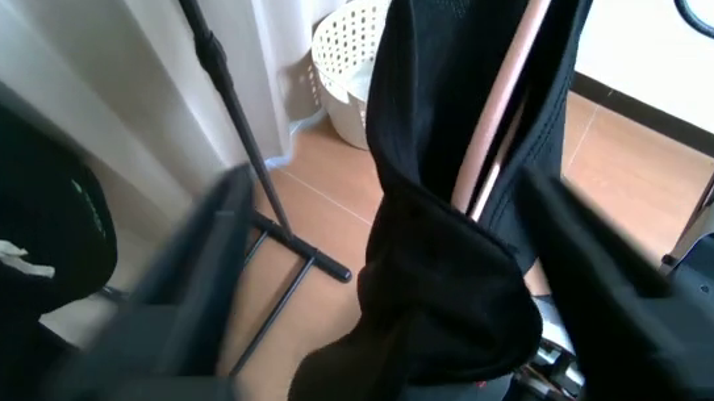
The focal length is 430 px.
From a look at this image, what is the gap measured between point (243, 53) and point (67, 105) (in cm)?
41.0

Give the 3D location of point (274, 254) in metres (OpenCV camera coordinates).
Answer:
(-0.250, 0.161, 1.290)

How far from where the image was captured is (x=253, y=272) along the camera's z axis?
126.0 cm

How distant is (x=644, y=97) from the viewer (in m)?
1.39

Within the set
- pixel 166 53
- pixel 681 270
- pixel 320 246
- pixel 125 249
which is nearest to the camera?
pixel 681 270

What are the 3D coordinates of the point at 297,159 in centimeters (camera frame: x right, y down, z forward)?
(-20.0, -13.8, 143.9)

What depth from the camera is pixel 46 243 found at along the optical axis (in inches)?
18.38

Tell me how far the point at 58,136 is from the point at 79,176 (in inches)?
2.77

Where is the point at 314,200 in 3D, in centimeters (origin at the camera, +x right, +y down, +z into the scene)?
(-13.5, -0.1, 137.2)

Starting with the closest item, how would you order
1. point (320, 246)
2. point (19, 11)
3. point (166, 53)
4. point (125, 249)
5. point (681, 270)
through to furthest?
point (681, 270)
point (19, 11)
point (166, 53)
point (125, 249)
point (320, 246)

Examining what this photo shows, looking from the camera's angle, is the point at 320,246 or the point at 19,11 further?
the point at 320,246

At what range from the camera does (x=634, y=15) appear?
1209 millimetres

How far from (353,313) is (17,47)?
37.20 inches

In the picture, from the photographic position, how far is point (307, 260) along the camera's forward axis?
50.26 inches

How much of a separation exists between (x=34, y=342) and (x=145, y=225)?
573 millimetres

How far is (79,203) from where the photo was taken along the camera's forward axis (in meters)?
0.58

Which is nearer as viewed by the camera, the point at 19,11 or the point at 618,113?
the point at 19,11

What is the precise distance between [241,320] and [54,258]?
0.78m

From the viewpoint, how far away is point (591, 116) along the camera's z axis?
1.47 m

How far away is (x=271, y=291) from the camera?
4.081ft

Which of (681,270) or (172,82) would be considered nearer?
(681,270)

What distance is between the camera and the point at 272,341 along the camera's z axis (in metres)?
1.19

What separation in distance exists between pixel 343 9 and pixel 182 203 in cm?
67.8
